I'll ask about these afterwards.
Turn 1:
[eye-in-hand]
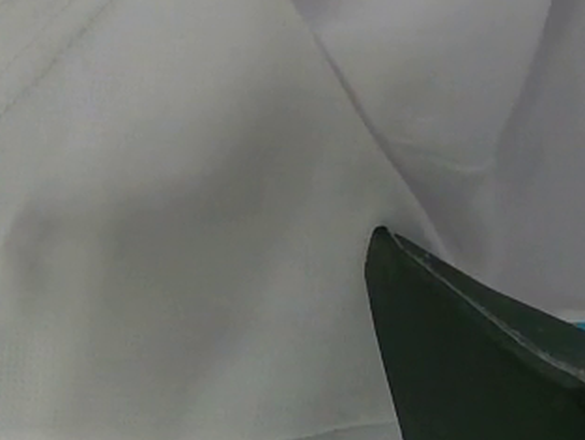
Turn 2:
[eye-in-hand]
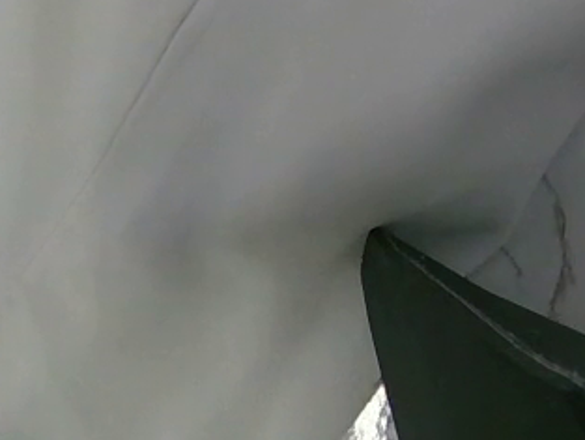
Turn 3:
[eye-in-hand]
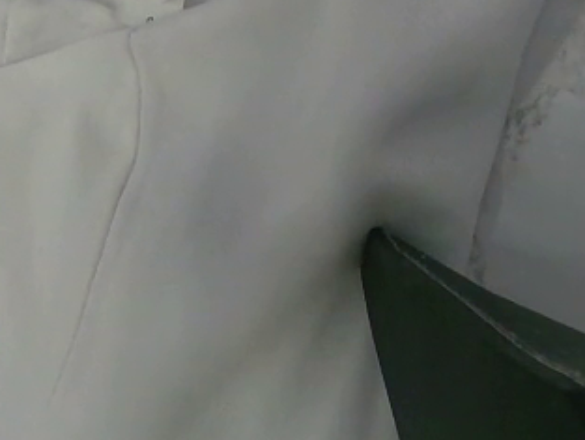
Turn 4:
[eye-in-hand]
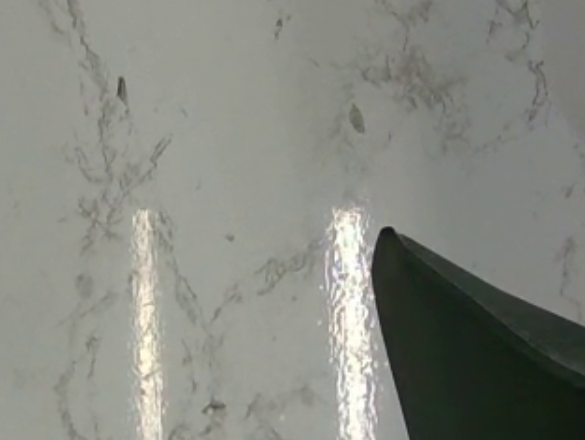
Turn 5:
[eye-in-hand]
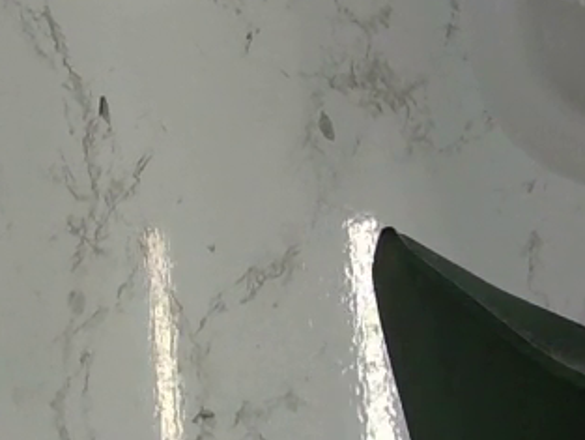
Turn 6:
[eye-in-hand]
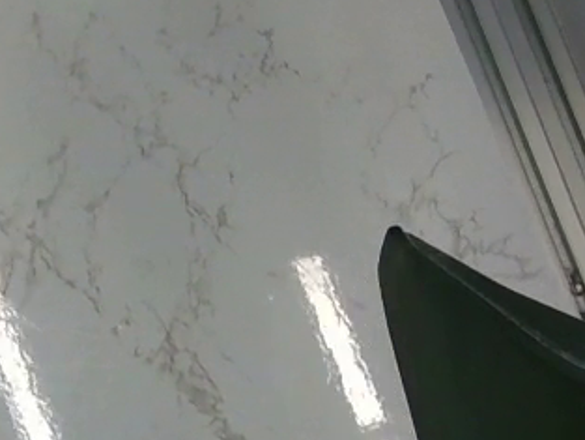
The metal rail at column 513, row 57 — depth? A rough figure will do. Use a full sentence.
Relative to the camera, the metal rail at column 513, row 57 sits at a depth of 16 inches.
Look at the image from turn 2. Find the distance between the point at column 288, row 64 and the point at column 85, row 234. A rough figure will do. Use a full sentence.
The straight-line distance between the point at column 288, row 64 and the point at column 85, row 234 is 3 inches.
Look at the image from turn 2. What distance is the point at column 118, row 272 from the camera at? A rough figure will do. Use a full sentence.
The point at column 118, row 272 has a depth from the camera of 8 inches.
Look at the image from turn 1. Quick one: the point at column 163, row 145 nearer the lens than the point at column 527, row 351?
No
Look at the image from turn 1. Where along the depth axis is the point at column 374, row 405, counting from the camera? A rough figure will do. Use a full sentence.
From where the picture was taken, the point at column 374, row 405 is about 6 inches away.
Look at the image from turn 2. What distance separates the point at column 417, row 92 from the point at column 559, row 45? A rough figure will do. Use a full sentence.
In the real scene, the point at column 417, row 92 and the point at column 559, row 45 are separated by 1 inch, point to point.
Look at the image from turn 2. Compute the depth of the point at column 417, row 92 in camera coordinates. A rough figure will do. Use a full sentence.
Looking through the camera, the point at column 417, row 92 is about 6 inches away.
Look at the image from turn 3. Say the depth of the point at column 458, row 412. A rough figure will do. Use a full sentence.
In camera coordinates, the point at column 458, row 412 has a depth of 4 inches.
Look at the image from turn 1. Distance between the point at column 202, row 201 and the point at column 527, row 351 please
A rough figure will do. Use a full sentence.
The direct distance between the point at column 202, row 201 and the point at column 527, row 351 works out to 3 inches.
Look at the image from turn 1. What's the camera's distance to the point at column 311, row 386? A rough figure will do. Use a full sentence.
Seen from the camera, the point at column 311, row 386 lies at a depth of 6 inches.
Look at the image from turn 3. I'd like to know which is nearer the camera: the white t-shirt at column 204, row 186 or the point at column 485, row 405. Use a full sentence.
The nearer to the camera, of the white t-shirt at column 204, row 186 and the point at column 485, row 405, is the point at column 485, row 405.
